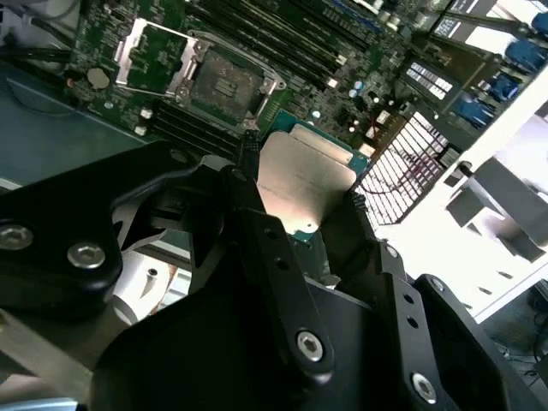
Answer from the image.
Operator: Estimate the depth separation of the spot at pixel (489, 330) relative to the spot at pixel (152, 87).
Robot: approximately 154.1 cm
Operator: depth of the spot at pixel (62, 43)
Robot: approximately 32.9 cm
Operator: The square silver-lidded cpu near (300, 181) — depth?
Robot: approximately 14.7 cm
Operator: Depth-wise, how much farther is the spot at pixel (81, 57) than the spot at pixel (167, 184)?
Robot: approximately 22.6 cm
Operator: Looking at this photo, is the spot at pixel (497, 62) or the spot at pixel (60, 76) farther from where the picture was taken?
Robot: the spot at pixel (60, 76)
